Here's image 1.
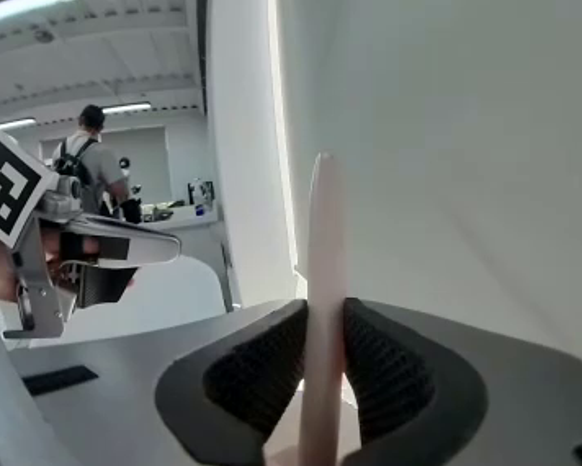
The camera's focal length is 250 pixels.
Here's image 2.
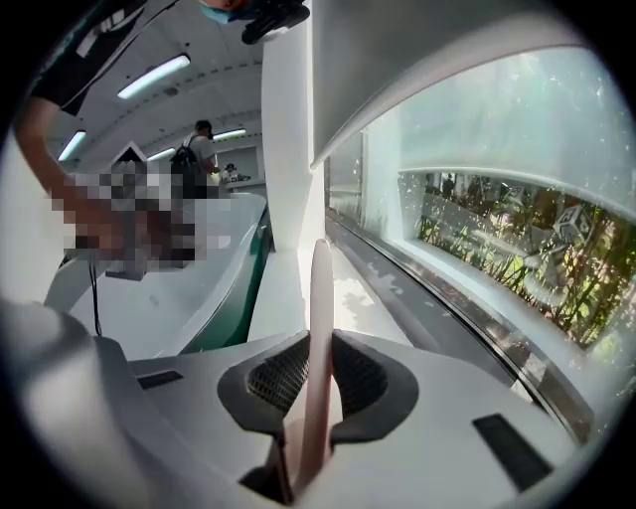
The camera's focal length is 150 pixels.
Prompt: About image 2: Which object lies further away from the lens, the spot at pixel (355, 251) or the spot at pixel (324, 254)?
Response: spot at pixel (355, 251)

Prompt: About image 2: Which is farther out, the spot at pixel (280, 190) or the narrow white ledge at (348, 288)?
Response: spot at pixel (280, 190)

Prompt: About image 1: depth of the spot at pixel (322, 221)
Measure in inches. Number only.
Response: 4.6

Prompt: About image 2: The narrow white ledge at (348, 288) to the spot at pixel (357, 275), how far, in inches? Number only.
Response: 2.6

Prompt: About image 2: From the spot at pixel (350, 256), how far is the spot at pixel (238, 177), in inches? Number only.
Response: 58.1

